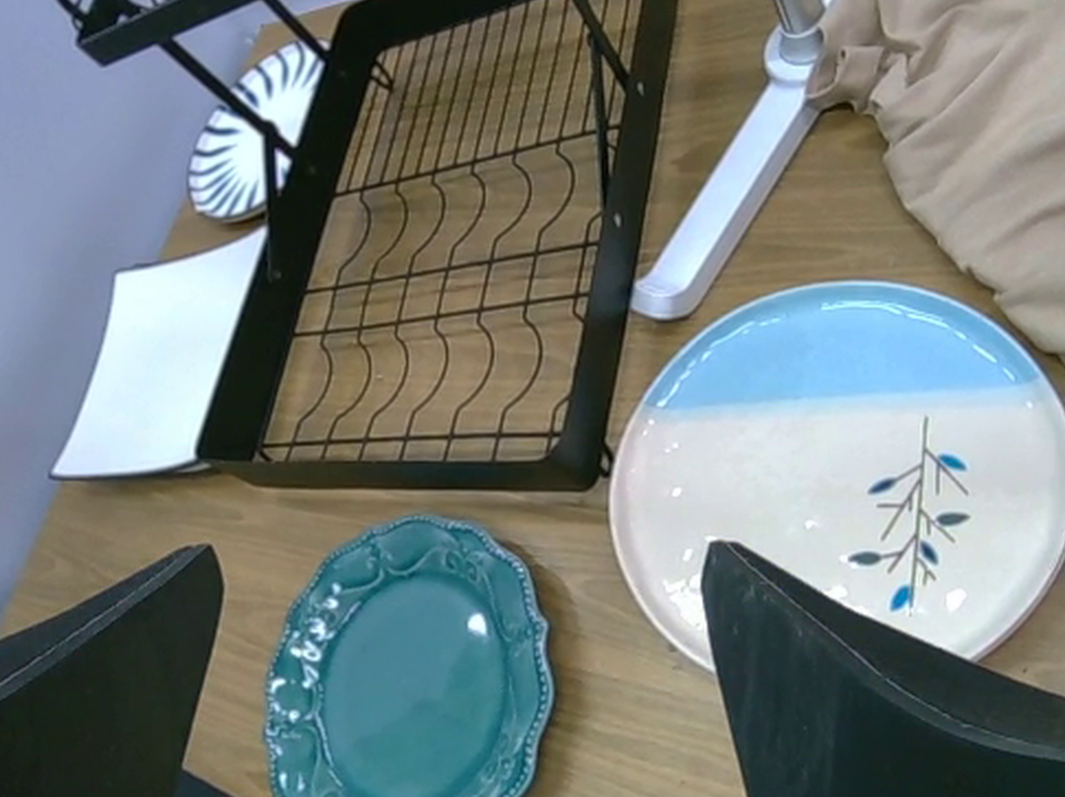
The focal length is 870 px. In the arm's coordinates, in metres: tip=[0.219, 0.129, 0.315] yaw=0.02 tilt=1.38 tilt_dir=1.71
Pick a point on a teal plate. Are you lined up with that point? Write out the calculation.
Teal plate: at (409, 686)
Going straight down, the gripper lands at: (829, 755)
Error right in the image ≈ -0.230 m
Error up in the image ≈ 0.060 m
Image right, in the arm's axes = (cos(yaw), sin(yaw)) = (cos(0.02), sin(0.02)) = (1.000, 0.020)
Image up, in the arm's axes = (-sin(yaw), cos(yaw)) = (-0.020, 1.000)
Move = error right × image right + error up × image up = -0.230 × (1.000, 0.020) + 0.060 × (-0.020, 1.000) = (-0.231, 0.055) m
Goal = tip + move = (0.219, 0.129) + (-0.231, 0.055) = (-0.012, 0.184) m
Distance to move = √((-0.231)² + 0.055²) = 0.237 m
Lined up (within 0.02 m)? 0.237 ≥ 0.02, so no
